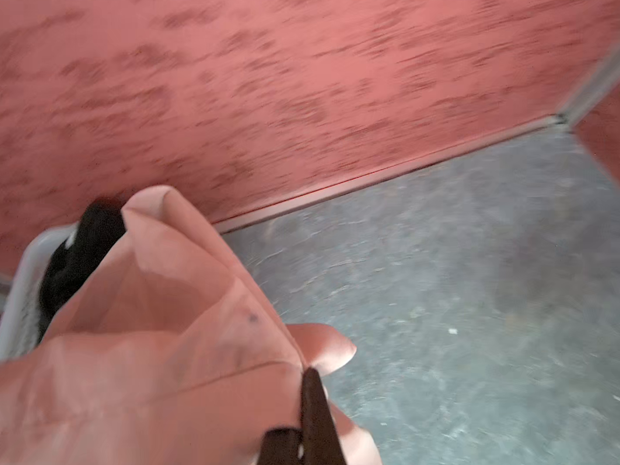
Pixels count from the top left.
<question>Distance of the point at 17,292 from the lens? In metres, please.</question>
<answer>roughly 0.391 metres</answer>
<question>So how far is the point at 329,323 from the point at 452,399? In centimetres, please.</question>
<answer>roughly 20.2 centimetres</answer>
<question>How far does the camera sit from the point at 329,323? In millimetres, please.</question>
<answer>roughly 487 millimetres</answer>
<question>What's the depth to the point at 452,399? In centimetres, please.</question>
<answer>roughly 44.7 centimetres</answer>
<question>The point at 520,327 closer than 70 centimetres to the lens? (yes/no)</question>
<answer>yes</answer>
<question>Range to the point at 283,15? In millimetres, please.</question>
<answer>roughly 291 millimetres</answer>
